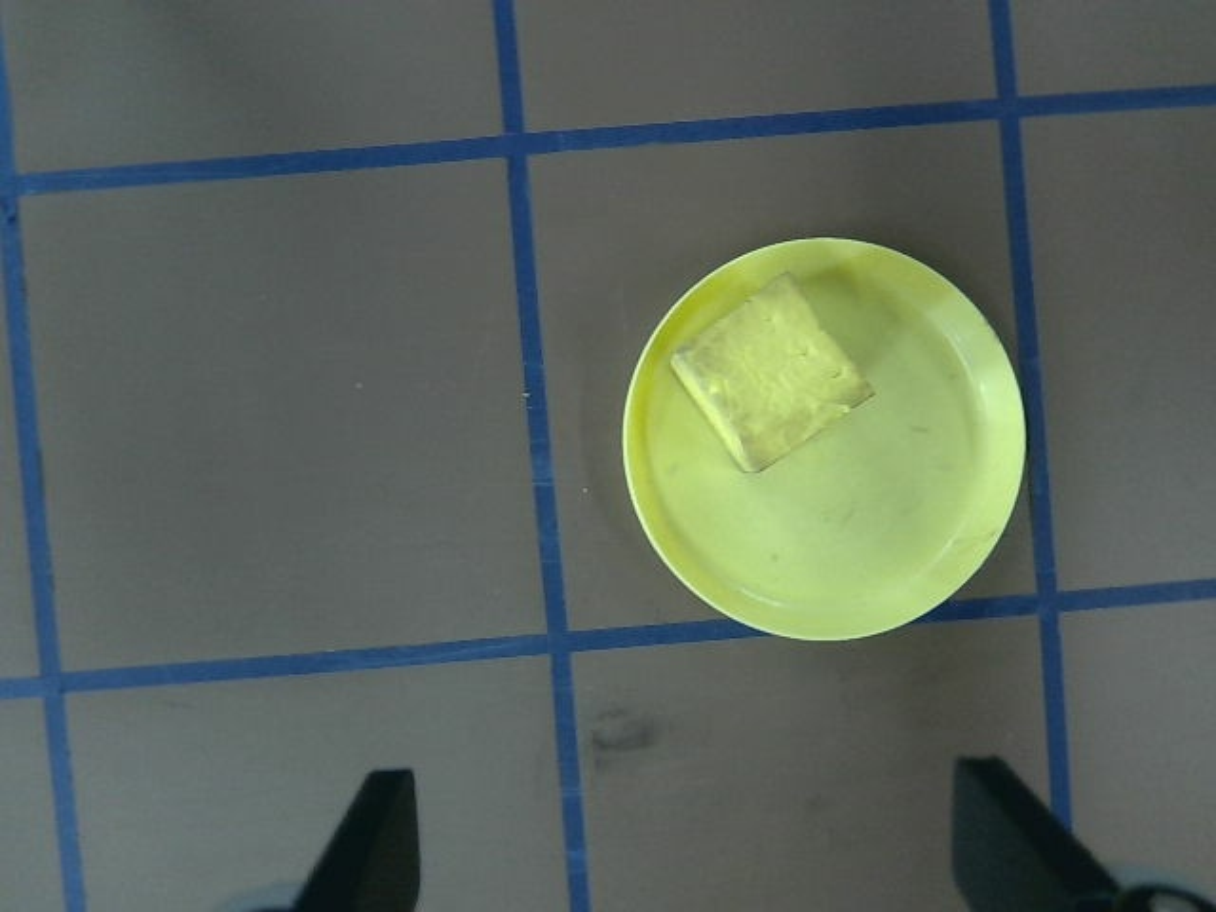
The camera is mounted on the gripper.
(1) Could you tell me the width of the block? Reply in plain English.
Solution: The width of the block is 6.1 cm.
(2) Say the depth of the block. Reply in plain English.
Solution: Seen from the camera, the block lies at a depth of 35.9 cm.
